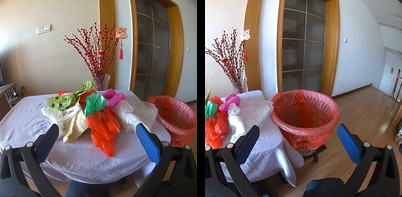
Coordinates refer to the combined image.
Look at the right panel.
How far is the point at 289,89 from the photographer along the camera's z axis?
1565 millimetres

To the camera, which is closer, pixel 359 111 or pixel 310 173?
pixel 310 173

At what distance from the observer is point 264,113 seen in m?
0.286

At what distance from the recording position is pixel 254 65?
823mm

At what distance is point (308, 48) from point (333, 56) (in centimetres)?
43.0

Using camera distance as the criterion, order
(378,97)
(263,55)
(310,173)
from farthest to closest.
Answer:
1. (378,97)
2. (263,55)
3. (310,173)

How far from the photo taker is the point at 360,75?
7.166ft

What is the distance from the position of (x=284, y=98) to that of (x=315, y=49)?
4.527 ft

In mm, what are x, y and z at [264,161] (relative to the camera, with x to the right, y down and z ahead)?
(-103, 174, 197)

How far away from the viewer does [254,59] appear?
2.604ft

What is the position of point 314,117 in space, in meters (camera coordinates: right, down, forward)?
(0.060, 0.110, 0.524)

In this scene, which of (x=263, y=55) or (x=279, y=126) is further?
(x=263, y=55)

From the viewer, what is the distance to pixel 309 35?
4.196ft

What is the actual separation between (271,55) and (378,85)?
4.826 metres

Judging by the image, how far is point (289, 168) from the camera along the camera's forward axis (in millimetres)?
230

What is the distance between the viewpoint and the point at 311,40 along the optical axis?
1346 millimetres

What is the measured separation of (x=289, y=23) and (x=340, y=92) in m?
1.658

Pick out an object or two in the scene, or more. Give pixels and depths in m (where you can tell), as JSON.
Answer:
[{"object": "low dark stool", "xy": [317, 153]}, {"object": "basket bin", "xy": [306, 115], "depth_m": 0.529}]
